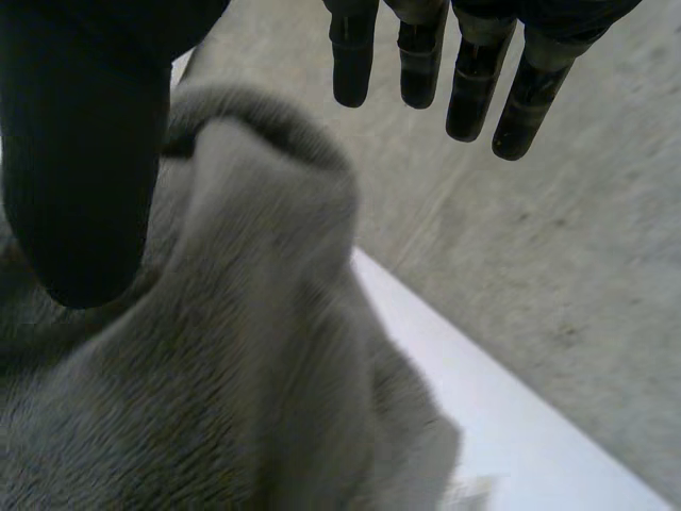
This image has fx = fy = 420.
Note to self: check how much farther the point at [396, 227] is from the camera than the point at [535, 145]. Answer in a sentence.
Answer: How much farther the point at [396, 227] is than the point at [535, 145] from the camera: 8.9 centimetres.
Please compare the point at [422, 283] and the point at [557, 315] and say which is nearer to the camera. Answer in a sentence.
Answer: Between the point at [422, 283] and the point at [557, 315], the one that comes first in depth is the point at [557, 315].
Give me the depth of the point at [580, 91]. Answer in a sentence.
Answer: The image puts the point at [580, 91] at a depth of 44.9 centimetres.
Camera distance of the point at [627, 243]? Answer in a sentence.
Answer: From the lens, the point at [627, 243] is about 42.1 centimetres away.
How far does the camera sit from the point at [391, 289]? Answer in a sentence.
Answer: The camera depth at the point at [391, 289] is 50.2 centimetres.
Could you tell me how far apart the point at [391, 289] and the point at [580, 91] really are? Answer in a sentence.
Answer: As the crow flies, the point at [391, 289] to the point at [580, 91] is 30.0 centimetres.
